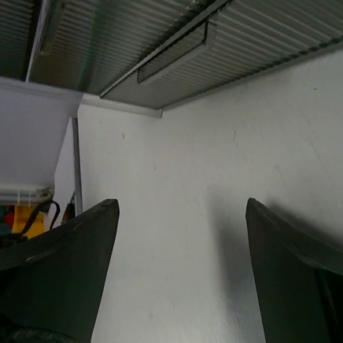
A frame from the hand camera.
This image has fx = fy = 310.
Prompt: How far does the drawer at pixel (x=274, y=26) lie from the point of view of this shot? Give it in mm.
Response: The drawer at pixel (x=274, y=26) sits about 115mm away.

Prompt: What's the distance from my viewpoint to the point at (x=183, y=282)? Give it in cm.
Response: Around 21.7cm.

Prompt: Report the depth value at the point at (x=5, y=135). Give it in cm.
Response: Somewhere near 71.3cm.

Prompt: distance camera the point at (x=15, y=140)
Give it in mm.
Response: The camera is 730mm from the point at (x=15, y=140).

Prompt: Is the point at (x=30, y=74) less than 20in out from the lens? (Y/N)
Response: Y

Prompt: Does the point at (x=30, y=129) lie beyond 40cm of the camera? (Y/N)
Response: Y

